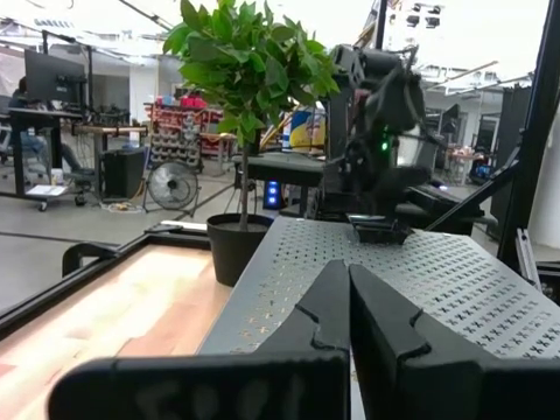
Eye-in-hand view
Q1. Find the depth of the spot at (12, 43).
A1. about 4.58m

Q2. Estimate the real-world distance between the spot at (414, 91) and the spot at (39, 392).
A2. about 0.52m

Q3. How far does the camera sit from the spot at (57, 109)?
A3. about 3.89m

Q4. Can you tell if the spot at (275, 294) is more than 0.1m away from the camera?
A4. yes

